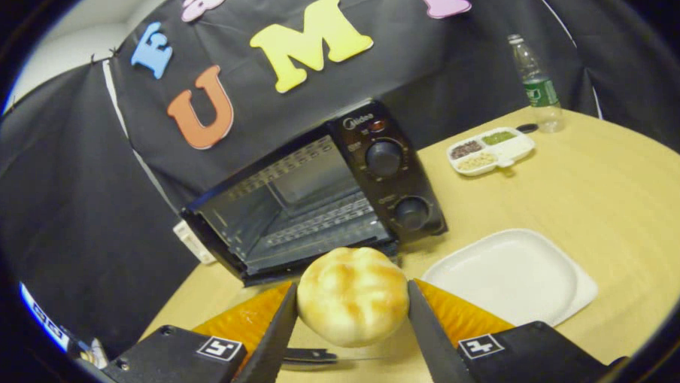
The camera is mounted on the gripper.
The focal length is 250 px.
Need depth of the knife from the camera. [millimetres] -> approx. 169 mm
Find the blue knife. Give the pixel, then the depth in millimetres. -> not visible
How big is the depth gap between pixel <420, 265> and the round golden bun at <352, 300>? [millimetres] -> approx. 158 mm
Estimate depth: the empty white plate. [millimetres] -> approx. 176 mm
What distance separates pixel <265, 107> from pixel <332, 46>? [millimetres] -> approx. 320 mm
Find the distance between the divided snack dish and the camera. [millimetres] -> approx. 395 mm
